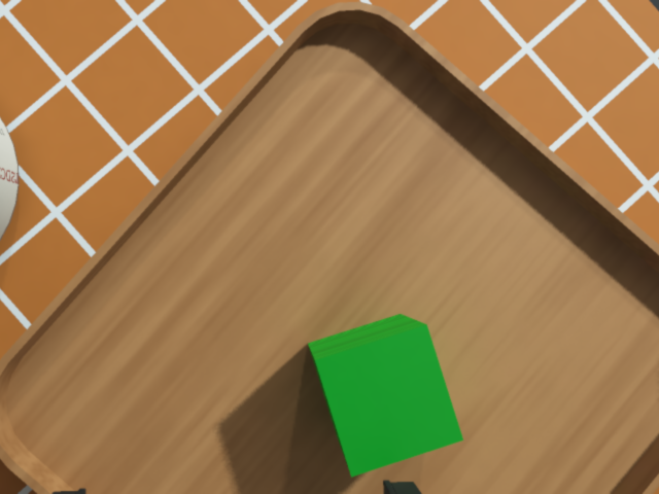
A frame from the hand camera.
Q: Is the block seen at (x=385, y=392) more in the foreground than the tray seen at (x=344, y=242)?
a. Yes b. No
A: a.
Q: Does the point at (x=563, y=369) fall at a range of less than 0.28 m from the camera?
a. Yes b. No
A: a.
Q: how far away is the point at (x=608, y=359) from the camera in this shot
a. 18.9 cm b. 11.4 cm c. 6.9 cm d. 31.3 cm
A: a.
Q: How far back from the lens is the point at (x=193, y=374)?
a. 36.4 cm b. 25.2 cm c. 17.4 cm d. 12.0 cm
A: c.
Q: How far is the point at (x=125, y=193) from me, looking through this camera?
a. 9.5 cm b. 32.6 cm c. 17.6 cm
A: c.
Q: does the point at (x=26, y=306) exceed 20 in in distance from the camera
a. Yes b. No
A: b.
